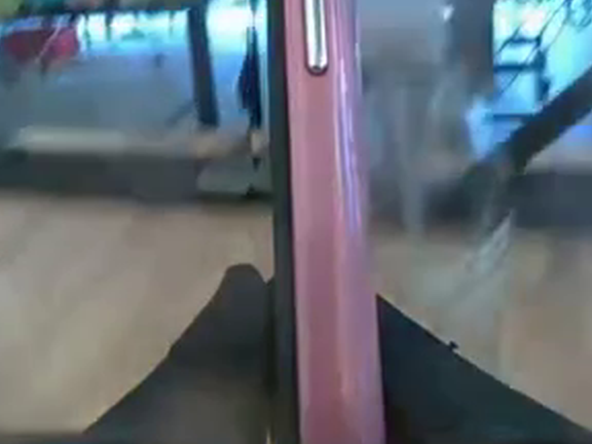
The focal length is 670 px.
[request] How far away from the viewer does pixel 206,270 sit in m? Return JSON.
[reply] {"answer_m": 0.527}
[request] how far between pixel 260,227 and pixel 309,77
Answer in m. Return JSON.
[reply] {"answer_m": 0.517}
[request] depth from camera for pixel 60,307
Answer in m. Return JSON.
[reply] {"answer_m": 0.489}
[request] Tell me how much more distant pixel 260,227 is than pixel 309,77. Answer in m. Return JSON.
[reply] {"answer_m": 0.516}
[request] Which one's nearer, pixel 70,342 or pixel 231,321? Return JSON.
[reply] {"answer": "pixel 231,321"}
